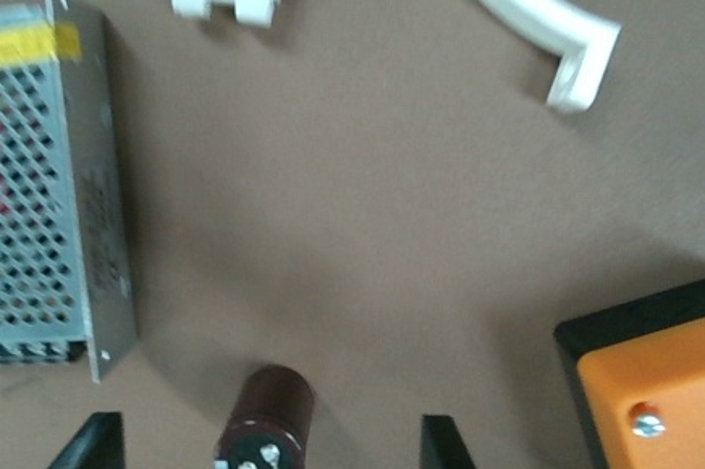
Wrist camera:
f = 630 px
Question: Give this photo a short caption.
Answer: Assorted parts on a brown surface

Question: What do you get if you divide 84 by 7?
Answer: Dividing 84 by 7 gives 12.

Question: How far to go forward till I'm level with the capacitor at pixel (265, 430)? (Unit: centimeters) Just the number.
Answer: 3.1

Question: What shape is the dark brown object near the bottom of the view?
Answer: A cylinder

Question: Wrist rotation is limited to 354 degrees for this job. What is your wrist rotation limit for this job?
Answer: 354 degrees

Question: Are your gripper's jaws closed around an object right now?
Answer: No, the jaws are apart with nothing held between them.

